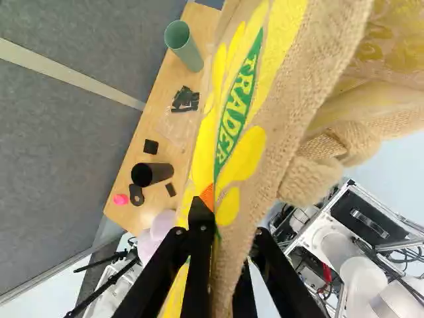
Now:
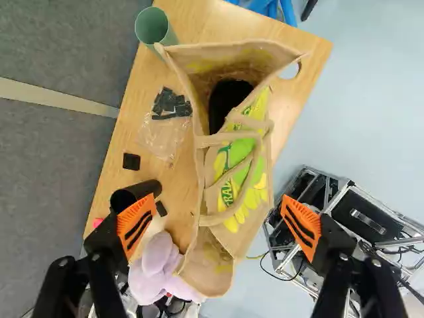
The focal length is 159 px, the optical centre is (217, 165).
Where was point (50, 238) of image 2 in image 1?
[77, 205]
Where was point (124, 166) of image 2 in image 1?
[144, 150]
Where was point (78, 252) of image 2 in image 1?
[97, 225]
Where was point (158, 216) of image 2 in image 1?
[167, 196]
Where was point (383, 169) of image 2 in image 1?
[396, 180]
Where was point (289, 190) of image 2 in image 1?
hidden
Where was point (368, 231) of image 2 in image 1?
[369, 233]
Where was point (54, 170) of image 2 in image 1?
[90, 146]
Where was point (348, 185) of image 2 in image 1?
[348, 184]
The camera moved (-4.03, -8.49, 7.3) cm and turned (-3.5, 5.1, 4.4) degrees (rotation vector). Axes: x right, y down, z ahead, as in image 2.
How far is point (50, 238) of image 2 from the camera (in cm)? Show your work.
Same point in image 1: (77, 205)
Lens distortion: too large to triangulate
Depth by eye: about 56.6 cm
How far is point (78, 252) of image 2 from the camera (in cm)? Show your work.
Same point in image 1: (97, 225)
Lens distortion: small
With the camera's turn undone = (97, 225) rotated by (3.5, -5.1, -4.4) degrees = (81, 228)
Disparity in y = 228 - 252 = -24 px
Pixels from centre = 228 - 165 = 63 px
Depth = (focal length * move down - pixels from centre * move ahead) / disparity = (159 * (-8.49) - 63 * 7.3) / (-24) = (-1349.91 - 459.9) / (-24) = -1809.81 / (-24) = 75.4 cm
